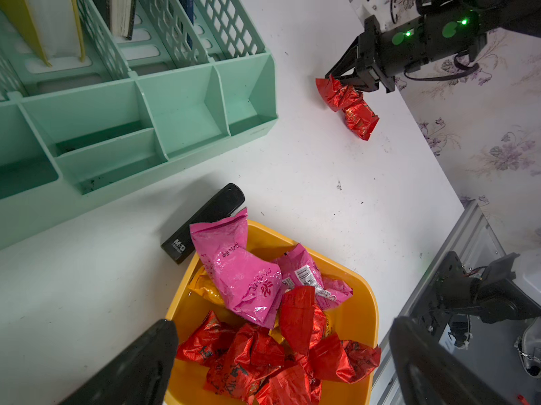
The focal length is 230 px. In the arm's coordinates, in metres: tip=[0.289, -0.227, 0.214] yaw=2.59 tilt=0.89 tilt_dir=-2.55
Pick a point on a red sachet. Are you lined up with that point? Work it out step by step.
Red sachet: at (334, 92)
Spot straight below the gripper: (213, 299)
Error right in the image ≈ 0.181 m
Error up in the image ≈ 0.316 m
Image right, in the arm's axes = (cos(yaw), sin(yaw)) = (cos(2.59), sin(2.59)) = (-0.852, 0.524)
Image up, in the arm's axes = (-sin(yaw), cos(yaw)) = (-0.524, -0.852)
Move = error right × image right + error up × image up = 0.181 × (-0.852, 0.524) + 0.316 × (-0.524, -0.852) = (-0.320, -0.174) m
New position = tip + move = (0.289, -0.227) + (-0.320, -0.174) = (-0.031, -0.401) m
Distance to move = √((-0.320)² + (-0.174)²) = 0.364 m
Lined up (within 0.02 m)? 0.364 ≥ 0.02, so no
